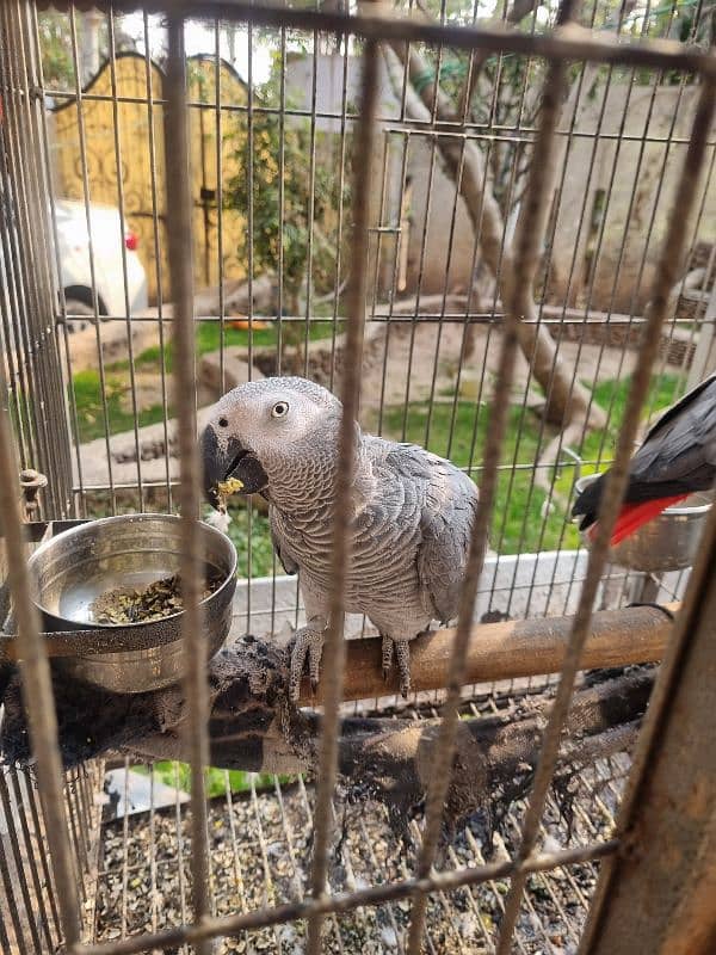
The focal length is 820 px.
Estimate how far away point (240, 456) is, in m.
0.506
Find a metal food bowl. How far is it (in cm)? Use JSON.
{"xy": [115, 568], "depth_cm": 50.4}
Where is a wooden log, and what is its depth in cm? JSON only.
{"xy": [508, 651], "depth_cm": 55.6}
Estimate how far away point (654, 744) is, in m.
0.291
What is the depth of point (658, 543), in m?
0.711
